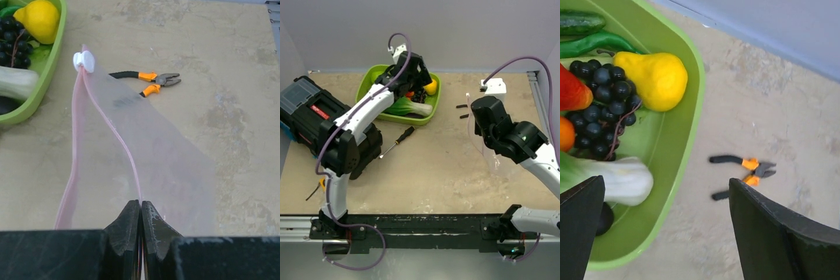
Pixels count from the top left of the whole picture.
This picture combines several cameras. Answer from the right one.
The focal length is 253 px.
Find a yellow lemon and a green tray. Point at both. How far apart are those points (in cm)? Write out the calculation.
Yellow lemon: pixel (658, 79), depth ~ 28.0 cm
Green tray: pixel (687, 128), depth ~ 30.0 cm
Offset in the image plane ~ 6.3 cm
Depth offset = 30.0 - 28.0 = 2.0 cm
Straight-line distance = sqrt(offset in the image plane**2 + depth offset**2) = sqrt(6.3**2 + 2.0**2) = 6.6 cm
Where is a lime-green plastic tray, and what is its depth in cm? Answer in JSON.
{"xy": [684, 145], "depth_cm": 29.4}
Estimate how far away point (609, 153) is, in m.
0.289
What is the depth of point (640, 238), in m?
0.269
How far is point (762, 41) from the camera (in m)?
0.465
